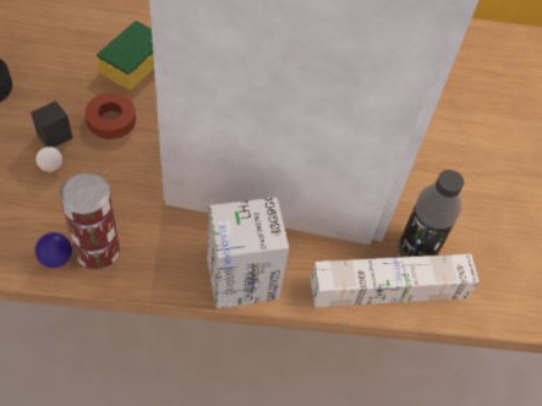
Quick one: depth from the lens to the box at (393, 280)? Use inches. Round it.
~35 inches
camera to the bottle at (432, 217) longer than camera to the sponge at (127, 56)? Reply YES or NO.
NO
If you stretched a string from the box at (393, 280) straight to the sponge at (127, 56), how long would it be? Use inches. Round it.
~19 inches
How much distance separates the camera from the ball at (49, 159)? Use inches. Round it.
~38 inches
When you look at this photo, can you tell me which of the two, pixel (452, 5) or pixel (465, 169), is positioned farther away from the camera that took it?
pixel (465, 169)
